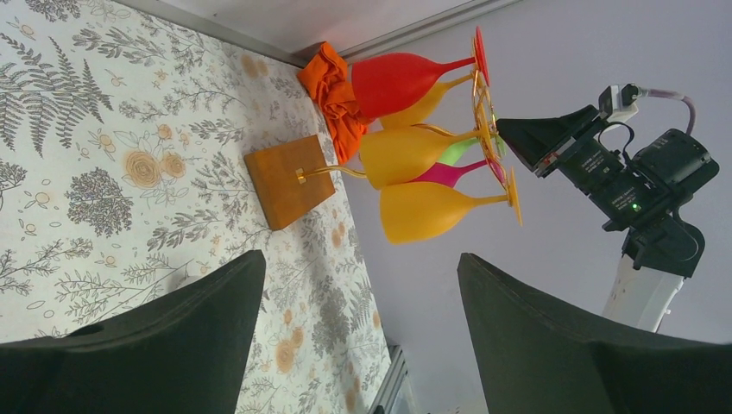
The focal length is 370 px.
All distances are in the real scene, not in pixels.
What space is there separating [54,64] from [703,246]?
2.311 ft

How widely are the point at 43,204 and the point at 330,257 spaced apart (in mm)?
480

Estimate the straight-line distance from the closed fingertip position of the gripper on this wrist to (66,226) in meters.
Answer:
0.291

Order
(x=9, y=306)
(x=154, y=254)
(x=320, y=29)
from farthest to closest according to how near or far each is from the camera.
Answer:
(x=320, y=29), (x=154, y=254), (x=9, y=306)

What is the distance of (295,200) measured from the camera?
0.616 m

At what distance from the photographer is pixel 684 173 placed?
0.429m

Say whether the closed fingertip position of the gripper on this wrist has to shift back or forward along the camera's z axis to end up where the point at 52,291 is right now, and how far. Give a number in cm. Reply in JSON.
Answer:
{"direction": "forward", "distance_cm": 13.5}

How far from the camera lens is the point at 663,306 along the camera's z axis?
0.452 metres

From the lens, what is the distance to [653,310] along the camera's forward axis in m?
0.455

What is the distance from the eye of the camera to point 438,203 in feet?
1.562

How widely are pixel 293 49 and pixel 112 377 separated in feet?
2.595

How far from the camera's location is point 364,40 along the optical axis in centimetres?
82.6

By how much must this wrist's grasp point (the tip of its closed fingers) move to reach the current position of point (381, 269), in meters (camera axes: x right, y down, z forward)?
(0.037, 0.131, 0.802)

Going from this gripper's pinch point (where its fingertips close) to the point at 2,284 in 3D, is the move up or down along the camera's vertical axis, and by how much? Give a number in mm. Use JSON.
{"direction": "down", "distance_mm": 33}

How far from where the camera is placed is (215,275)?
114 mm

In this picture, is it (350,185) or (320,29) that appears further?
(350,185)

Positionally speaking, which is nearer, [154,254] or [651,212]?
[154,254]

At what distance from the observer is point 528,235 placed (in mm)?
827

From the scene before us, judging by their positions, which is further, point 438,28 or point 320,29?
point 438,28

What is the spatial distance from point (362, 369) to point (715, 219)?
75.1cm

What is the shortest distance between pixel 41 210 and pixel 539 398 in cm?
36.4

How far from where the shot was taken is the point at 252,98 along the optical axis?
59.0 cm

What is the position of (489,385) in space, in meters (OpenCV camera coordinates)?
(0.037, 0.054, 0.114)

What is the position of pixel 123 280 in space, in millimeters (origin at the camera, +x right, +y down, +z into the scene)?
(-226, 64, 338)

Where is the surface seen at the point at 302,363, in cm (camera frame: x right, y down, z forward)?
(-10.1, 23.4, 56.8)

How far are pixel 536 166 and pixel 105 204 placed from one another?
0.496 m

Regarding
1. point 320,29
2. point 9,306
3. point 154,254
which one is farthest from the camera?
point 320,29
